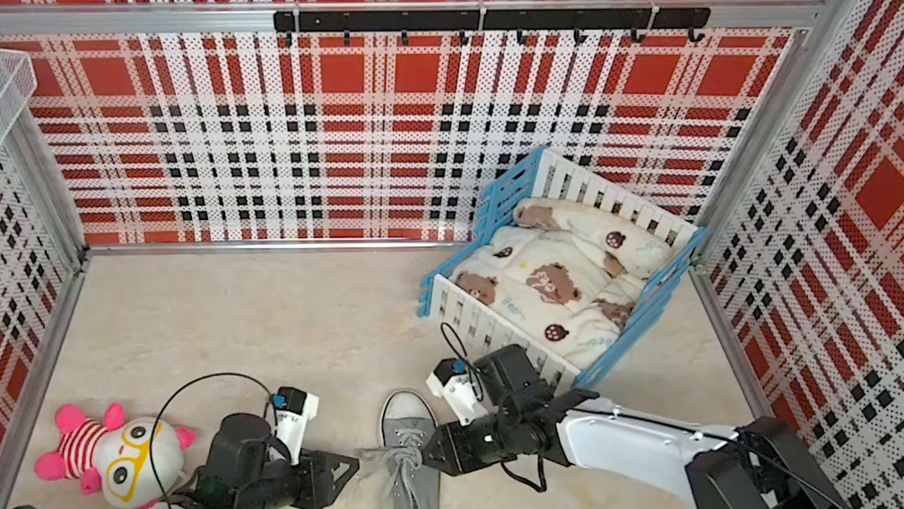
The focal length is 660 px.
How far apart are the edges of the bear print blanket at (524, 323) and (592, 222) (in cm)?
20.6
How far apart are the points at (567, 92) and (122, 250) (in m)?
0.863
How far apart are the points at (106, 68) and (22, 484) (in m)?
0.625
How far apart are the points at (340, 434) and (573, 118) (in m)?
0.639
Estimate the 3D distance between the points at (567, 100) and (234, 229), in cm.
64.7
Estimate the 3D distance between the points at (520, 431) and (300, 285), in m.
0.573
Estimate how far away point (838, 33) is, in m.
0.914
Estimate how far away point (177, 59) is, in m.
0.995
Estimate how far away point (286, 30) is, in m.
0.903
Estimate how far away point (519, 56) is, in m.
0.994
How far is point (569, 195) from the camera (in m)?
1.100
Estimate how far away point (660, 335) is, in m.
1.103
